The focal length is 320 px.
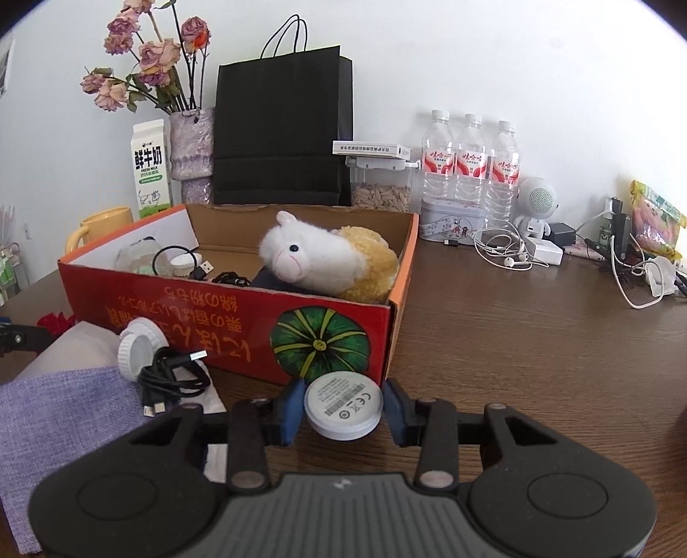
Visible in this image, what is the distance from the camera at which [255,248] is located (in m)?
0.42

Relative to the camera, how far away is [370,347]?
0.17 metres

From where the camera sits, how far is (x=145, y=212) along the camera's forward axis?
1.854 ft

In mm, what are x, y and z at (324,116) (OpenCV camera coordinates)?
(-31, -271, 485)

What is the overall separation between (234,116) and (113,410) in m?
0.55

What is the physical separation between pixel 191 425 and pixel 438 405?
7.2cm

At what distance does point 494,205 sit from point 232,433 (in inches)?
23.12

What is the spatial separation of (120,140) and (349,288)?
89.6 centimetres

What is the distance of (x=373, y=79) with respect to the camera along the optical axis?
0.54 meters

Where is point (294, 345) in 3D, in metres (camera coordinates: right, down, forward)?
(-0.028, 0.038, 0.179)

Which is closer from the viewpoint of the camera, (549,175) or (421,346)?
(421,346)

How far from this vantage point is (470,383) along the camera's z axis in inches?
8.08

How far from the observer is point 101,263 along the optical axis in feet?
0.93

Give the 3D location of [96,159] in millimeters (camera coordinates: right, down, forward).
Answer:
(-785, -407, 749)

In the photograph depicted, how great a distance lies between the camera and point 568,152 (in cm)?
49.7

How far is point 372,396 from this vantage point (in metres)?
0.13

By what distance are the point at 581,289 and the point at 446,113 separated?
378mm

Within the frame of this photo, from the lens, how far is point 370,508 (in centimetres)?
4.5

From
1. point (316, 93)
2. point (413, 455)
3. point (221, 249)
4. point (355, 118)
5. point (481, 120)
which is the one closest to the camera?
point (413, 455)

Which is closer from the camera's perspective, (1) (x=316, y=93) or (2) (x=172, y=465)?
(2) (x=172, y=465)

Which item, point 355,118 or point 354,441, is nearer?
point 354,441

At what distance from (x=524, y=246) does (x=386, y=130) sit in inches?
13.23

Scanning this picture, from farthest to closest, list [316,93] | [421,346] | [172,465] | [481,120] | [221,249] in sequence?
[481,120] > [316,93] > [221,249] > [421,346] > [172,465]
